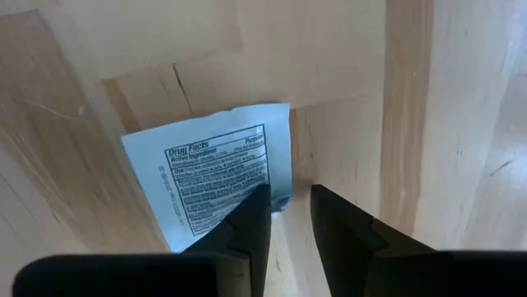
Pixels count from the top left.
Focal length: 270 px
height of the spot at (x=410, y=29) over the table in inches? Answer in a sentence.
It's 0.0 inches up.

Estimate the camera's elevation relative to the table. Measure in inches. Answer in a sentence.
It's 3.3 inches up.

